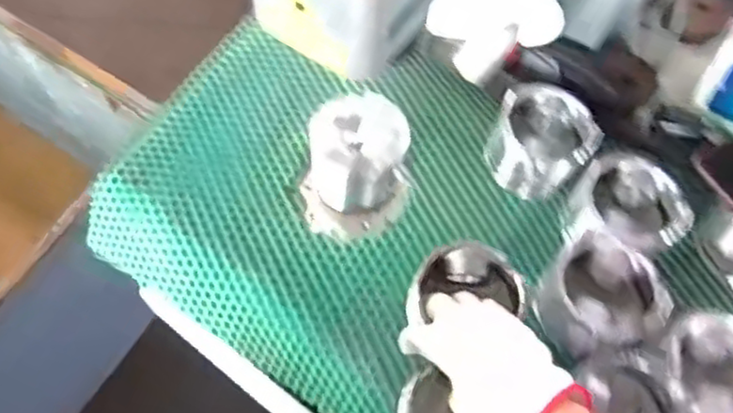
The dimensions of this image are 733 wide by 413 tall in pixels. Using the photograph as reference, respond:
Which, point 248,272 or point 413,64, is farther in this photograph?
point 413,64

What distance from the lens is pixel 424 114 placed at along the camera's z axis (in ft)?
2.54

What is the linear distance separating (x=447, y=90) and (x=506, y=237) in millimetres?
176

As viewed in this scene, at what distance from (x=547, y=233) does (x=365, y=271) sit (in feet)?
0.64

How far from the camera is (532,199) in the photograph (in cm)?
75.7

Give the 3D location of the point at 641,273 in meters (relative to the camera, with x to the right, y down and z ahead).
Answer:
(0.245, 0.056, 0.653)

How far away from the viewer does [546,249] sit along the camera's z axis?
28.59 inches

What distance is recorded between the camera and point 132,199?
0.73 meters

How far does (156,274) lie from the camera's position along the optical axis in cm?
72.8

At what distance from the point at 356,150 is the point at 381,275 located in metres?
0.13

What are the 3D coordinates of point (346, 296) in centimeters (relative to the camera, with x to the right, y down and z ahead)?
(-2.3, 8.6, 69.0)

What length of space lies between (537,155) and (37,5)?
178.9 centimetres

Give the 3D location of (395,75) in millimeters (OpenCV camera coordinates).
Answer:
(31, -153, 781)

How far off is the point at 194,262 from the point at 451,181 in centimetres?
29.0

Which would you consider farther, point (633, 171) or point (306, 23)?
point (633, 171)

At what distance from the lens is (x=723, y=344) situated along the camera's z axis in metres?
0.64

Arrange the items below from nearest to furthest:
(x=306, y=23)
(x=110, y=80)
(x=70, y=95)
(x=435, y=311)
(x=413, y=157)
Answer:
(x=306, y=23)
(x=435, y=311)
(x=413, y=157)
(x=110, y=80)
(x=70, y=95)

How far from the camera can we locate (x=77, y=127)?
1.08m

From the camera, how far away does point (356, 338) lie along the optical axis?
67.3 centimetres

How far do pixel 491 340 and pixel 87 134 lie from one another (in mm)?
805

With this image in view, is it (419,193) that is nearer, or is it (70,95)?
(419,193)

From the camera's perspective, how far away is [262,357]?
2.354 feet

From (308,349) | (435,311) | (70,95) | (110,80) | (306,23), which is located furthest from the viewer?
(70,95)
